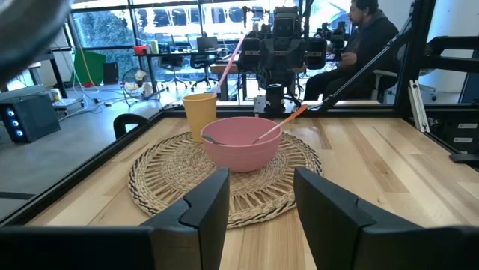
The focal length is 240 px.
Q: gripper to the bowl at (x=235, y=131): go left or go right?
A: Left
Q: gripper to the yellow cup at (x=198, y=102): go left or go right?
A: Left
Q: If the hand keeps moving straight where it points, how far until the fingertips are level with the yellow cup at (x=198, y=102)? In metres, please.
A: 0.429 m
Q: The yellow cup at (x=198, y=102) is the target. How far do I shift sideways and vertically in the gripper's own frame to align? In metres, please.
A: 0.105 m to the left; 0.054 m down
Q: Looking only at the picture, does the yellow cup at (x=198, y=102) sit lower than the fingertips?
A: No
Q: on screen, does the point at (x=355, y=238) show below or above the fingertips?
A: Below
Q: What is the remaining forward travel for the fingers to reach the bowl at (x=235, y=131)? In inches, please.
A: 15.6 in
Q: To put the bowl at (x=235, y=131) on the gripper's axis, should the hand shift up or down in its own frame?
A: Down
